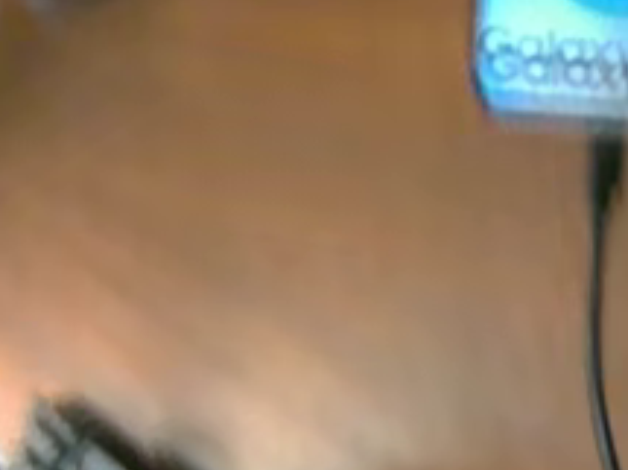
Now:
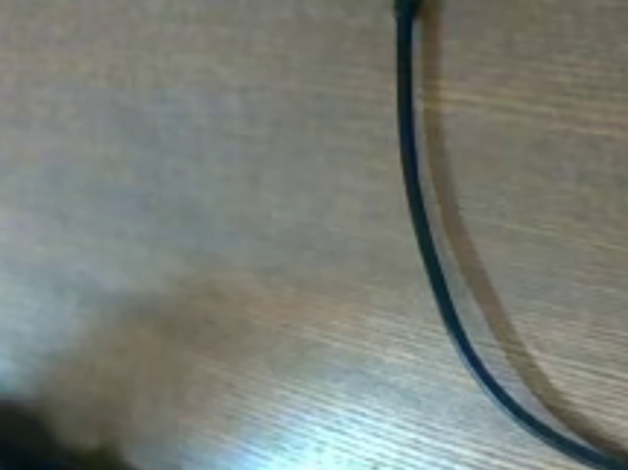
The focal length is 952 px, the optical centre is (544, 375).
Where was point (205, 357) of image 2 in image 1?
out of view
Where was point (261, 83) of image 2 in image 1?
[582, 322]
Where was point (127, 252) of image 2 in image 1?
[427, 436]
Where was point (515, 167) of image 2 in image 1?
out of view
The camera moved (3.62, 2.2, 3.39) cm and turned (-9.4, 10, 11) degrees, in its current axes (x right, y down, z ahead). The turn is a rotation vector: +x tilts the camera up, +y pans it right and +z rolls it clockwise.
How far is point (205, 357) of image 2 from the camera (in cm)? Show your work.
Same point in image 1: out of view, so can't triangulate
Depth ≈ 32.8 cm
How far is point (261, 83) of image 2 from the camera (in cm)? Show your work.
Same point in image 1: (582, 322)
Lens distortion: small
With the camera's turn undone = (582, 322) rotated by (9.4, -10, -11) degrees = (388, 171)
Parallax in x = 388 − 261 = 127 px
Pixels from centre = 388 − 544 = -156 px
Depth = (focal length × move right − pixels from centre × move ahead) ÷ parallax = (952 × 3.62 − (-156) × 3.39) ÷ 127 = (3446.24 − (-528.84)) ÷ 127 = 3975.08 ÷ 127 = 31.3 cm
